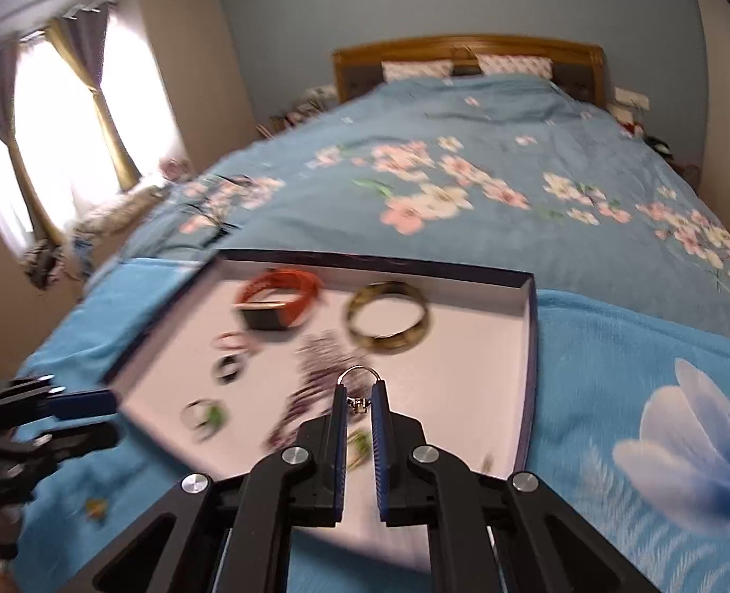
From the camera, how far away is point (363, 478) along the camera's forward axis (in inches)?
5.87

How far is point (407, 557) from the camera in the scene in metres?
0.113

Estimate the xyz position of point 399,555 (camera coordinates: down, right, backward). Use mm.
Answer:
(120, 17, -114)

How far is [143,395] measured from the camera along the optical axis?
21.6 centimetres

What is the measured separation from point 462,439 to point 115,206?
7.827ft

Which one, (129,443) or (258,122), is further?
(258,122)

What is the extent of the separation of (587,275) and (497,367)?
25.5 cm

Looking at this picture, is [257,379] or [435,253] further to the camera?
[435,253]

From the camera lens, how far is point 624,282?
317 millimetres

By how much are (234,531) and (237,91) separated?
9.982 ft

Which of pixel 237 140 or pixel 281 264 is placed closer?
pixel 281 264

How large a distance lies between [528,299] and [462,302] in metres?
0.050

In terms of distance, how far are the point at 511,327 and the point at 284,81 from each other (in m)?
2.755

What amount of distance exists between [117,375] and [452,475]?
273 millimetres

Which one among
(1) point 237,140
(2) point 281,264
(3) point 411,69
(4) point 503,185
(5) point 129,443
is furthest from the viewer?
(1) point 237,140

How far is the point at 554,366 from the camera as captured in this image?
0.570ft

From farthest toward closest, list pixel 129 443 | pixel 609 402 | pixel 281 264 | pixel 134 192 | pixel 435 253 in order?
pixel 134 192 > pixel 435 253 > pixel 281 264 > pixel 129 443 > pixel 609 402

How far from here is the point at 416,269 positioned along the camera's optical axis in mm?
237

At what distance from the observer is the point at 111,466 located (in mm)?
165

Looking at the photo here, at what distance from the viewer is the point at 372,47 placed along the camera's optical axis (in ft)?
5.587

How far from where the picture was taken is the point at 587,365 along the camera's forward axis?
0.547 ft

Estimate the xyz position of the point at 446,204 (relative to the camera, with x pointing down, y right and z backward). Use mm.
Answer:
(-140, 124, -468)

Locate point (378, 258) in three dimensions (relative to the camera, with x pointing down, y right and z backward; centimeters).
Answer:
(-2.9, 1.0, -24.6)
